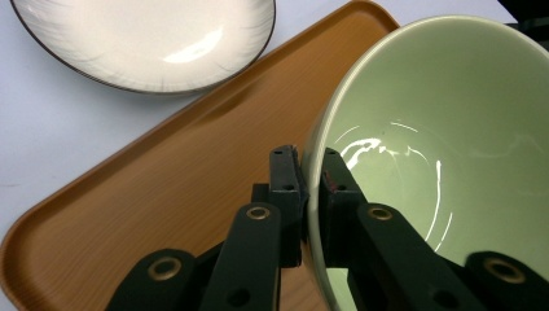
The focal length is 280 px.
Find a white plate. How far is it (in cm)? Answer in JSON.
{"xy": [146, 39], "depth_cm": 22.1}
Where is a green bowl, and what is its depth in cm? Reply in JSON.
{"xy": [442, 148], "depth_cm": 17.2}
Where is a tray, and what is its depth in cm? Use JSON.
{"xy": [168, 188], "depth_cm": 19.9}
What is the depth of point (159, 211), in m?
0.194
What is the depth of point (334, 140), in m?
0.159
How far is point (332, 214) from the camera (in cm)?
7.8
